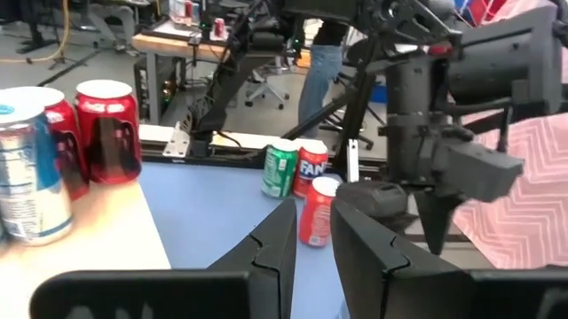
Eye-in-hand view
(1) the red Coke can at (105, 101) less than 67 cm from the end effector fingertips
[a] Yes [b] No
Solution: a
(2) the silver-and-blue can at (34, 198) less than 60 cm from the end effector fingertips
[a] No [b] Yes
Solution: b
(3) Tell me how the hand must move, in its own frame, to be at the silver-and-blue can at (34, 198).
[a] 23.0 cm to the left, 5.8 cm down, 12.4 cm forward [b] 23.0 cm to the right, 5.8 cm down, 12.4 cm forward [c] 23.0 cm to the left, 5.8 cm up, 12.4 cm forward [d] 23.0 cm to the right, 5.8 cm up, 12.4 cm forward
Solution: a
